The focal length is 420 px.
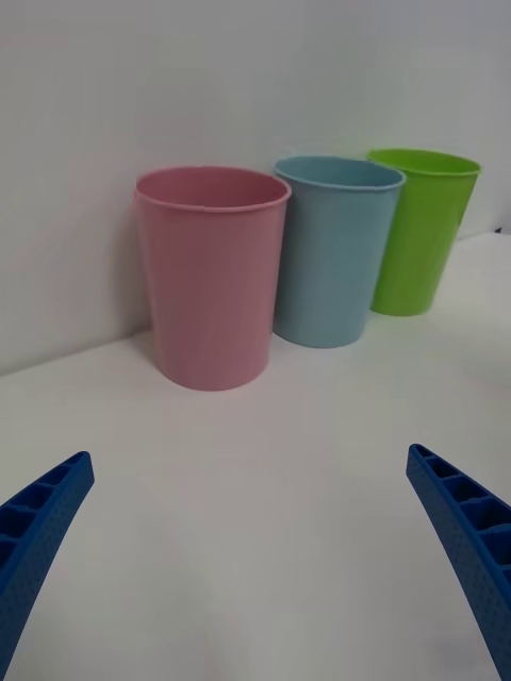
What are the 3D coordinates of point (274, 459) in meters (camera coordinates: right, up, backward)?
(0.020, -0.117, -0.421)

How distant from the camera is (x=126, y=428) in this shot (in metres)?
0.452

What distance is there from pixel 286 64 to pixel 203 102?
121mm

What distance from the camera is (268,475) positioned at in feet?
1.326

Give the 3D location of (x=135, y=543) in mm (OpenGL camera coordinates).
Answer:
(-97, -165, -342)

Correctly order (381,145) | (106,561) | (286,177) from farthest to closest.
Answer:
(381,145) → (286,177) → (106,561)

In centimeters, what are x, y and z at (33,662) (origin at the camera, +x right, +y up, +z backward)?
(-14.4, -21.0, -27.2)

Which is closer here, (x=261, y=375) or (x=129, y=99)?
(x=129, y=99)

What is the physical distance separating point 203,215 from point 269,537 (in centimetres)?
28.5

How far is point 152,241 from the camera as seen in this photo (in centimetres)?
41.4

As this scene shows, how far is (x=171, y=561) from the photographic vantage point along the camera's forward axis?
12.99 inches

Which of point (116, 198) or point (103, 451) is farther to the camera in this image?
point (116, 198)

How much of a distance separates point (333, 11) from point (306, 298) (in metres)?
0.352

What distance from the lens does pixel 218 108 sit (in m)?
0.495

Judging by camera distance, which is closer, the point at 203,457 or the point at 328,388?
the point at 203,457

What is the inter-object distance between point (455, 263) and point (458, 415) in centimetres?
48.6

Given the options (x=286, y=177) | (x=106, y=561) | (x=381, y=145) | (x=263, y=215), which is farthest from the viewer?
(x=381, y=145)

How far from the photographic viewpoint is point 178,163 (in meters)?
0.504

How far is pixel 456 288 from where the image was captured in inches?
29.87

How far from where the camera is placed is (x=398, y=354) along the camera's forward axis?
58.3 centimetres

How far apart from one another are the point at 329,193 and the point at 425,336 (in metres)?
0.282

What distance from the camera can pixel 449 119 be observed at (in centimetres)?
71.8

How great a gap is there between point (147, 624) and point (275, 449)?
192mm
